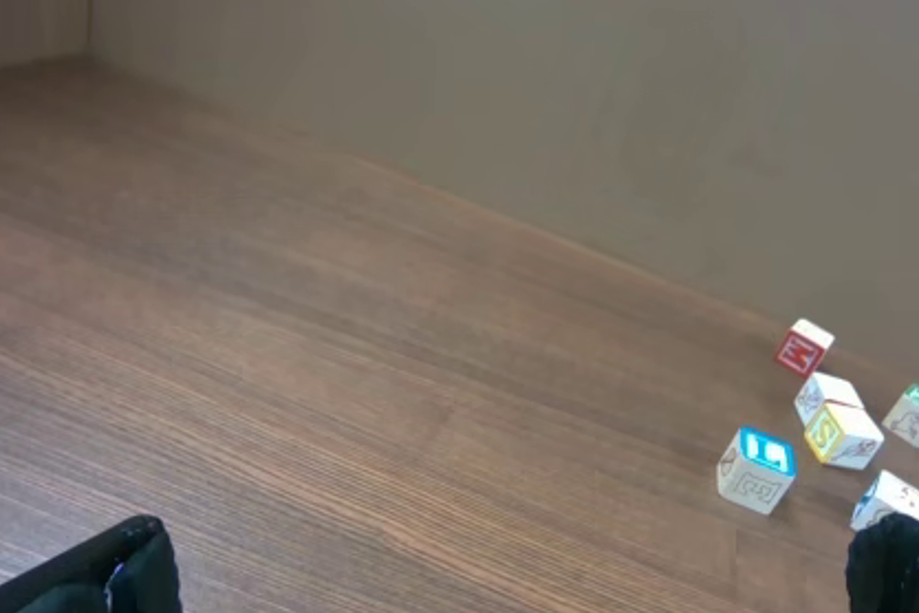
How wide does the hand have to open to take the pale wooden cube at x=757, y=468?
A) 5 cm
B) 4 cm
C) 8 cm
B

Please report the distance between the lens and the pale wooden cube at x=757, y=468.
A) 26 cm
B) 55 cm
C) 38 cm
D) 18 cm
C

